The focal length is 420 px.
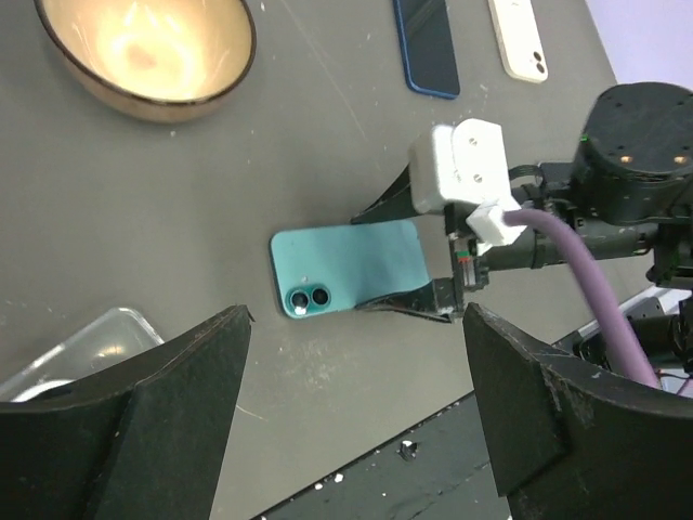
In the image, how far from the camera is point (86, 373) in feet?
0.862

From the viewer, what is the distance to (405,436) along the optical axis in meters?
0.358

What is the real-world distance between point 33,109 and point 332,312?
25.6 centimetres

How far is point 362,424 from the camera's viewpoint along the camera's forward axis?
343 millimetres

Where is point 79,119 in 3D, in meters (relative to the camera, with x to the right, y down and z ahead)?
(-0.191, -0.099, 0.293)

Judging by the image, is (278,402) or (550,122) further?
(550,122)

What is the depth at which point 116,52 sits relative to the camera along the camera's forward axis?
0.302m

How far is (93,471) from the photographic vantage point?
63mm

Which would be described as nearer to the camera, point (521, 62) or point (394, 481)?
point (394, 481)

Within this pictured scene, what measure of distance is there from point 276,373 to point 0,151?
0.234m

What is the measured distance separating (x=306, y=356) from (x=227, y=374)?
213 millimetres

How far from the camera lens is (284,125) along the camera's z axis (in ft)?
1.211

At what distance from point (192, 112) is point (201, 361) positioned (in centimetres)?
22.3

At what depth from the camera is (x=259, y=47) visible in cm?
37.5

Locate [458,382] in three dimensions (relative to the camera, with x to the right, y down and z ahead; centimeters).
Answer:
(10.0, 11.5, 39.8)

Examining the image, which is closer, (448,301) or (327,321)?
(448,301)

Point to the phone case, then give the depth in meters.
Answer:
[76,347], 0.263 meters

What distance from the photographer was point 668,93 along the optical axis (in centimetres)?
20.5
